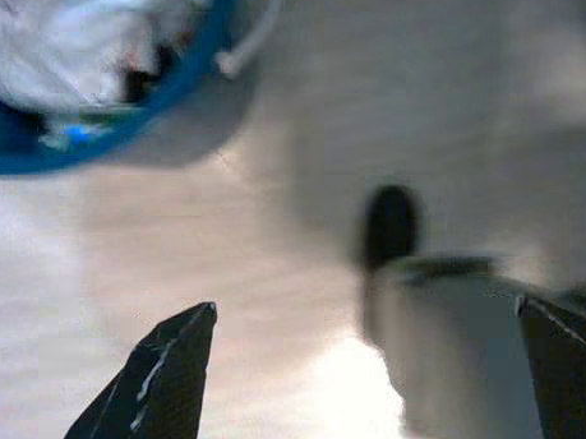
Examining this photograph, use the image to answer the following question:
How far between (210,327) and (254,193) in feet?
1.659

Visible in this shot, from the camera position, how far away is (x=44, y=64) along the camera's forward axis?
0.467 meters

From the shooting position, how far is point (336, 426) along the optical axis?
61.0 cm

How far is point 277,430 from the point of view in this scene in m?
0.612

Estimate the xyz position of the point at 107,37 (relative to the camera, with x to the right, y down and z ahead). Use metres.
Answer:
(-0.154, -0.152, 0.449)

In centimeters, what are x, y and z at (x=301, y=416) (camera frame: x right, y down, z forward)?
(1.1, 23.5, 61.2)

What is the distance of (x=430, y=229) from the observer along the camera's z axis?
60.1 centimetres

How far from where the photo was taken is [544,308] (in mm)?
99

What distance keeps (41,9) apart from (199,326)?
0.443 meters

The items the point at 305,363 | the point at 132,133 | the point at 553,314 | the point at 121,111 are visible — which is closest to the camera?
the point at 553,314

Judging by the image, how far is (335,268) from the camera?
2.002ft

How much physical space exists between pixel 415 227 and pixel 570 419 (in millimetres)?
522

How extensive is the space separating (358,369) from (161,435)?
1.830 feet

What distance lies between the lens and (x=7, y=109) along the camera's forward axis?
50.9cm

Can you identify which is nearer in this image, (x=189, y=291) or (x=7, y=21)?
(x=7, y=21)

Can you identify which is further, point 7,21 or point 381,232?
point 381,232

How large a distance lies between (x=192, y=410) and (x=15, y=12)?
47.4 cm

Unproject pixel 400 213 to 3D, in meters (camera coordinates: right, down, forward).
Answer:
(0.125, -0.007, 0.597)

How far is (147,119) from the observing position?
1.207 feet

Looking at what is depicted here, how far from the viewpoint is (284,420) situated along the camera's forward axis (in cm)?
61.2

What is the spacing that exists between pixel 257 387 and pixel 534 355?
0.547m

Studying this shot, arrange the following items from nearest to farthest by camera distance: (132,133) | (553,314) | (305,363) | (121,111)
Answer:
(553,314) < (132,133) < (121,111) < (305,363)
